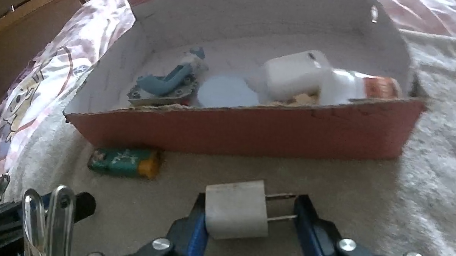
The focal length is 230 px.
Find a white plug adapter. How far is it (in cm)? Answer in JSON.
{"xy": [237, 210], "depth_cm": 10.3}
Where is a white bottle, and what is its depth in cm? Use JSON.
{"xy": [360, 88], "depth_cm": 11.0}
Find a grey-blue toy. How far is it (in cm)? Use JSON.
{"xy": [170, 83], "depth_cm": 18.9}
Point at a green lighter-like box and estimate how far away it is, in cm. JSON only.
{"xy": [125, 163], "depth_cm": 15.9}
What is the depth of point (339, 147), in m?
0.13
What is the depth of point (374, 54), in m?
0.18
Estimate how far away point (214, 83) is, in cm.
18.5
